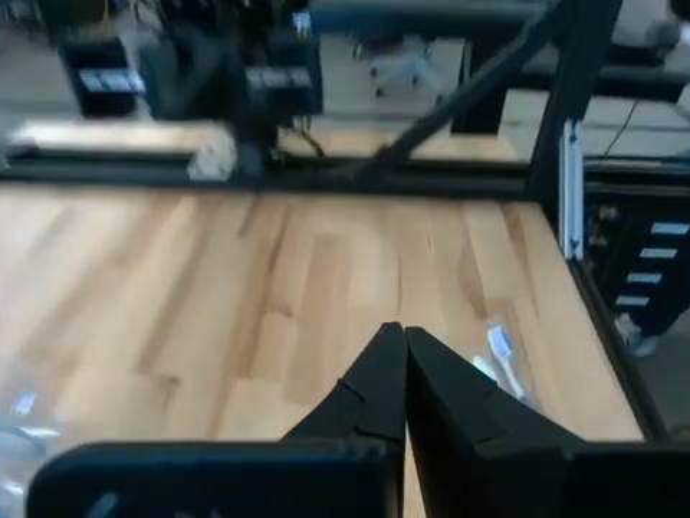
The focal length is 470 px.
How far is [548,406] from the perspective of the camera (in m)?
0.358

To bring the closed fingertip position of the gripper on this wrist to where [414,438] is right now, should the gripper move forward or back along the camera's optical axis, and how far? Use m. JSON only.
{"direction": "back", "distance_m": 0.019}

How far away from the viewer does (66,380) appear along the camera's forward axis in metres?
0.383

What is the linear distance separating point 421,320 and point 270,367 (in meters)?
0.143

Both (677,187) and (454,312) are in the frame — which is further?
(677,187)

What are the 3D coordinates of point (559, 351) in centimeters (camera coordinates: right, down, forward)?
(18.8, 8.1, 39.9)

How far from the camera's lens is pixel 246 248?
20.12 inches

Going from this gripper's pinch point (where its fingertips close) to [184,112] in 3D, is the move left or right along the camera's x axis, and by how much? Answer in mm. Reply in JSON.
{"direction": "left", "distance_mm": 124}

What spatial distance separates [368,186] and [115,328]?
325mm

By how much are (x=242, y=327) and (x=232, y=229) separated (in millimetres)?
153

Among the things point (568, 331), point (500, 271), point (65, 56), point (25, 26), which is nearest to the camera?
point (65, 56)

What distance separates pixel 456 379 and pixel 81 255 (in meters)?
0.523

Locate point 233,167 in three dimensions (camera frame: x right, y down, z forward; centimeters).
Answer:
(-14.1, -11.6, 59.9)

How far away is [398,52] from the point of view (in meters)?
3.321

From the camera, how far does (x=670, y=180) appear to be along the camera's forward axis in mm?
583

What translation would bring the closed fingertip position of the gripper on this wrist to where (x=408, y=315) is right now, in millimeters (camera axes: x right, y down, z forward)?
(46, 33, 325)

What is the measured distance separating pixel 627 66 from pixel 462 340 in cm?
66.5

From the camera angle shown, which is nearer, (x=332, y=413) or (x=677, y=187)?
(x=332, y=413)

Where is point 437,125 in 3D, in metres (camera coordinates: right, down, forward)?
(0.106, -0.151, 0.528)

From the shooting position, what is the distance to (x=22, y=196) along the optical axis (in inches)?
23.31

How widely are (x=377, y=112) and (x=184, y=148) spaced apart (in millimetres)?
2276

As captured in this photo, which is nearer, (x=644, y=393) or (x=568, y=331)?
(x=644, y=393)

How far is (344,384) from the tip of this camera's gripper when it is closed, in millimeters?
36

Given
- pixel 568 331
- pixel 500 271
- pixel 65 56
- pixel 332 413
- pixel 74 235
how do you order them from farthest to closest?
pixel 74 235 > pixel 500 271 > pixel 568 331 > pixel 65 56 > pixel 332 413

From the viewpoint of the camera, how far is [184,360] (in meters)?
0.397

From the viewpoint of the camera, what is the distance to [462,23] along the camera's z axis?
0.784m

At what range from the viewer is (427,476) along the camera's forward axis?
0.081 m
